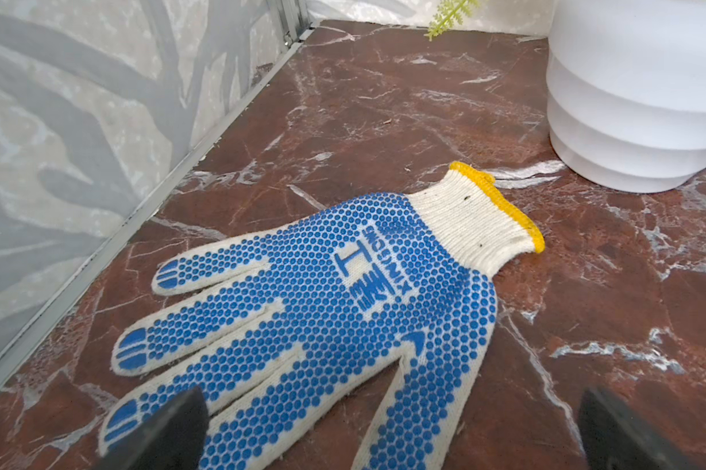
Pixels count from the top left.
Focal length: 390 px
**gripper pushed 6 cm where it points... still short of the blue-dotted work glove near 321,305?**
yep

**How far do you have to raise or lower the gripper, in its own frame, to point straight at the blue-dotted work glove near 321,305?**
It's 4.8 cm down.

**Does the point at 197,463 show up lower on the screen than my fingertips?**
Yep.

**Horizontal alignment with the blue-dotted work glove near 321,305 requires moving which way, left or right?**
From what I can see, left.

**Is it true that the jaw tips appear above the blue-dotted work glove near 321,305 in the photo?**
Nope.

